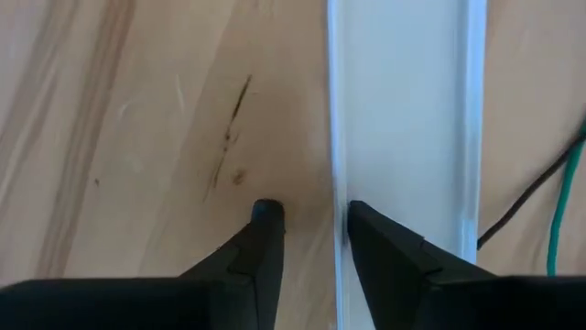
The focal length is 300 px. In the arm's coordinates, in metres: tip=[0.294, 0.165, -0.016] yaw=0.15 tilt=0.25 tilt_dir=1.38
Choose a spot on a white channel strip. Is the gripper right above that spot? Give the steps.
White channel strip: at (338, 174)
Going straight down, the gripper lands at: (319, 215)
Gap right in the picture: about 0.004 m
Gap up in the picture: about 0.018 m
Picture right, in the arm's axes = (cos(yaw), sin(yaw)) = (cos(0.15), sin(0.15)) = (0.989, 0.149)
Picture up, in the arm's axes = (-sin(yaw), cos(yaw)) = (-0.149, 0.989)
Move = gap right * picture right + gap up * picture up = 0.004 * (0.989, 0.149) + 0.018 * (-0.149, 0.989) = (0.001, 0.018) m
Target = tip + move = (0.294, 0.165) + (0.001, 0.018) = (0.295, 0.183) m
Length of the move = sqrt(0.001^2 + 0.018^2) = 0.018 m
Lined up (within 0.02 m)? 0.018 < 0.02, so yes
